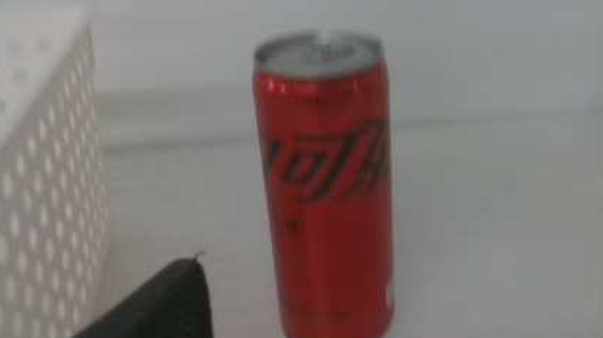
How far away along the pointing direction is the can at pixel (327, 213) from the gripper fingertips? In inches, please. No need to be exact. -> 5 in ahead.
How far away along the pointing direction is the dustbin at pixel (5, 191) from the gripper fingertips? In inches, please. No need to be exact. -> 4 in ahead.
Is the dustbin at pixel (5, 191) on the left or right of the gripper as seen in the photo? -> Left for the dustbin at pixel (5, 191).
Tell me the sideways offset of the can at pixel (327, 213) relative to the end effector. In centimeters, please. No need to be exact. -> Should be 3 cm to the left.
